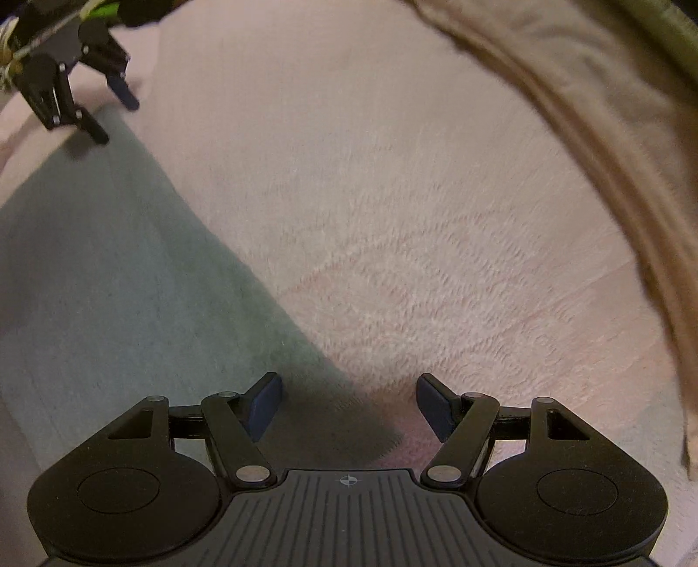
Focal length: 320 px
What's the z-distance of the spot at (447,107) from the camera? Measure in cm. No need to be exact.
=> 22 cm
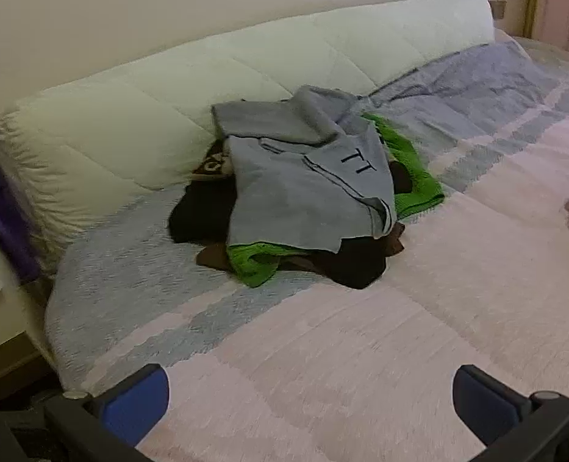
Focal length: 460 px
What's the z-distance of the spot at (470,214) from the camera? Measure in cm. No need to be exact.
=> 77 cm
